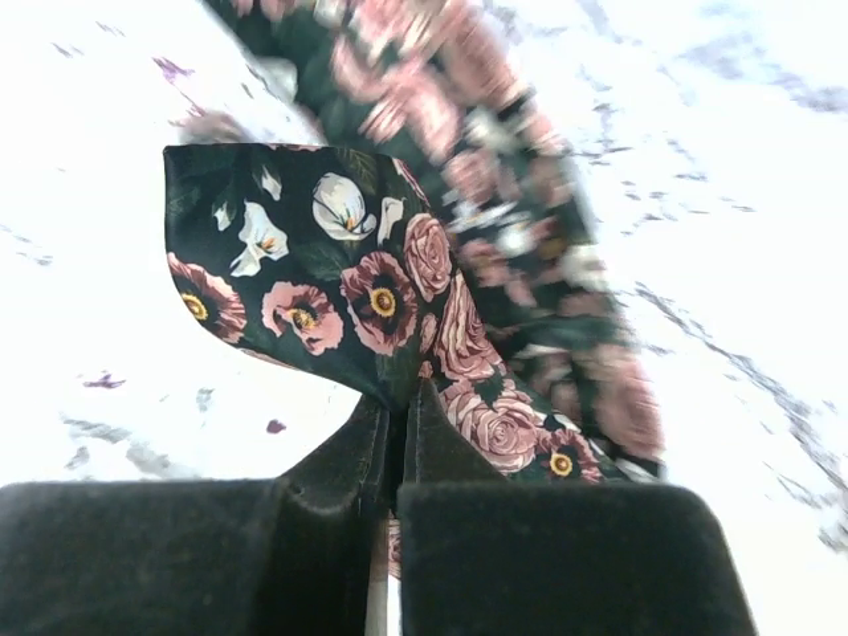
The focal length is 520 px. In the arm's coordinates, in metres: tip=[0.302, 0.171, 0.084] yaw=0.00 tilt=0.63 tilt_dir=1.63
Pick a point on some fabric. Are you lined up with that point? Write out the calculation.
Fabric: pixel (407, 80)
Spot straight below the gripper: (419, 326)
Offset right in the image ~ -0.003 m
Offset up in the image ~ 0.095 m
Image right, in the arm's axes = (cos(yaw), sin(yaw)) = (cos(0.00), sin(0.00)) = (1.000, 0.000)
Image up, in the arm's axes = (-sin(yaw), cos(yaw)) = (0.000, 1.000)
Move = offset right * image right + offset up * image up = -0.003 * (1.000, 0.000) + 0.095 * (0.000, 1.000) = (-0.003, 0.095) m
Goal = tip + move = (0.302, 0.171) + (-0.003, 0.095) = (0.299, 0.266) m
Length of the move = sqrt((-0.003)**2 + 0.095**2) = 0.095 m
Lined up (within 0.02 m)? 0.095 >= 0.02, so no
